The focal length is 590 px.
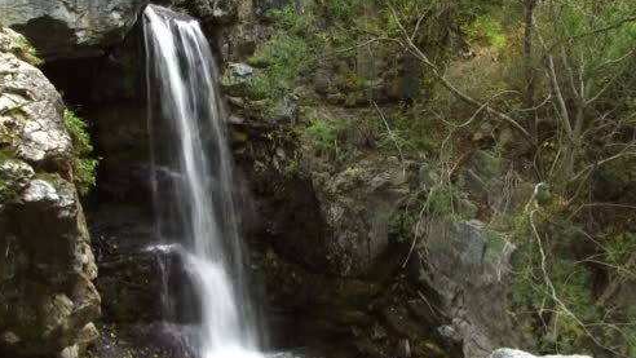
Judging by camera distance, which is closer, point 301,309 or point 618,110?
point 618,110

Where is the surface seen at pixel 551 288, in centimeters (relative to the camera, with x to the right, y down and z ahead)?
(277, 130, 694)

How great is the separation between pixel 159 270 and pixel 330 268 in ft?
8.86

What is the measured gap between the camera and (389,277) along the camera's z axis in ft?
31.3

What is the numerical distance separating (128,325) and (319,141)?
13.0 ft

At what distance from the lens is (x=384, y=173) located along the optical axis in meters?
9.48

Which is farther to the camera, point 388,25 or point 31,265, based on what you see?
point 388,25

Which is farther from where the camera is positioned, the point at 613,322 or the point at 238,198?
the point at 238,198

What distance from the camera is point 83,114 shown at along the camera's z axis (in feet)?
31.6

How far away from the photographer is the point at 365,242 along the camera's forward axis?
371 inches

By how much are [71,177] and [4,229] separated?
0.81 meters

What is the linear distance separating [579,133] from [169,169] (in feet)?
20.1

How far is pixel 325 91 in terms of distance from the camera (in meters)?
10.2

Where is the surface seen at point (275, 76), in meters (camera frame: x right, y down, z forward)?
(-0.64, -1.56, 9.11)

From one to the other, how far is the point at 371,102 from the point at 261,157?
2075mm

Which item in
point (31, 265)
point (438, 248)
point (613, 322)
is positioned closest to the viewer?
point (31, 265)

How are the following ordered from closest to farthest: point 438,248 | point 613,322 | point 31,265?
point 31,265, point 613,322, point 438,248

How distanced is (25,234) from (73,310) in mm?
819

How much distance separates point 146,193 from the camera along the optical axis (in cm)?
961

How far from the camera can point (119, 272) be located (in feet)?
29.0

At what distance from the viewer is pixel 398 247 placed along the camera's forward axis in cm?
945

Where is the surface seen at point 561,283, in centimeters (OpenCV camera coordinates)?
(296, 127, 711)

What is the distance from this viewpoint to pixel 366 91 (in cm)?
1015
